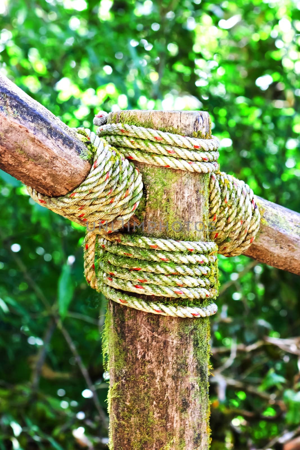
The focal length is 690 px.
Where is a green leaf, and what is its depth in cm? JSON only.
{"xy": [65, 290], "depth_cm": 116.4}
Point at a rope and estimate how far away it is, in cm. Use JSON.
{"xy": [148, 253], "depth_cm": 66.2}
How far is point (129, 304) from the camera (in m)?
0.666
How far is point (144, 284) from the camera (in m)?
0.657
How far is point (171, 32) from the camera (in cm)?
150.5
